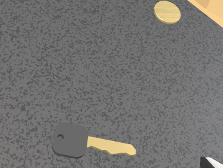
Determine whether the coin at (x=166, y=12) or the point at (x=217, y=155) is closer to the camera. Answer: The nearer one is the point at (x=217, y=155).
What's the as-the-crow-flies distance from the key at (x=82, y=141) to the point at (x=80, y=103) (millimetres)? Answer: It comes to 28 mm.
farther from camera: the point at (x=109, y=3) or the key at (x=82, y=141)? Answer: The point at (x=109, y=3) lies farther out.
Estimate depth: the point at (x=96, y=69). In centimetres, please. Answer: The camera is 21.7 cm from the point at (x=96, y=69).
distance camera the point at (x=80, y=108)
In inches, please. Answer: Approximately 7.8 in.
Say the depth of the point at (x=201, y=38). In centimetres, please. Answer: It's about 25.6 cm away.
